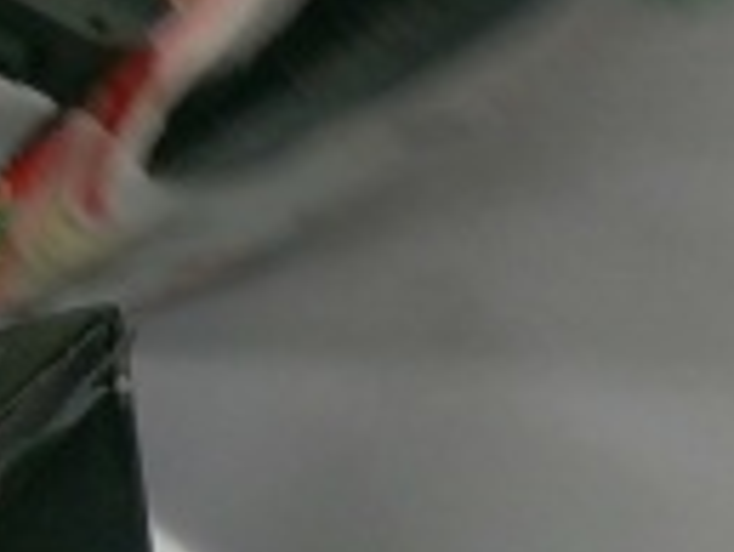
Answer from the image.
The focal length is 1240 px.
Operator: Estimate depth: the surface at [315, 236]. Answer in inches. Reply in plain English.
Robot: The camera is separated from the surface at [315, 236] by 9 inches.
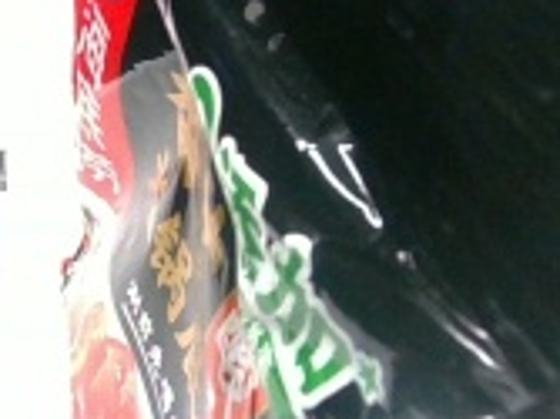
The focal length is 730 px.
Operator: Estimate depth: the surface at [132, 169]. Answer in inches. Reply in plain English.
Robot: The camera is separated from the surface at [132, 169] by 6 inches.
